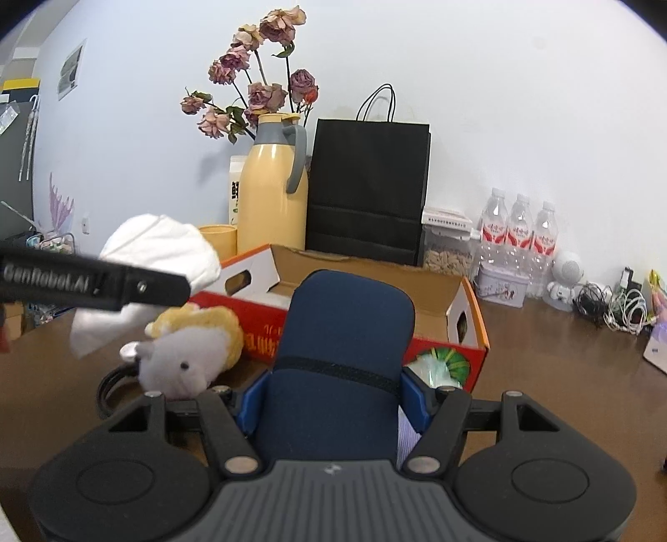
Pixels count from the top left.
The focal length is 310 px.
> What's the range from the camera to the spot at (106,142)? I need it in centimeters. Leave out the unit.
98.7
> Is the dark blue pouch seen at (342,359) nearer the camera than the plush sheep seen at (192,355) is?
yes
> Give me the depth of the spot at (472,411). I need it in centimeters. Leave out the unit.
8.5
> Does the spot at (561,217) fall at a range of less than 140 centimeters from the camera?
yes
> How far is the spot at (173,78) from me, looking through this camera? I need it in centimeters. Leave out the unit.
78.3
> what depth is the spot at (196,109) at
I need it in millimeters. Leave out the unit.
623
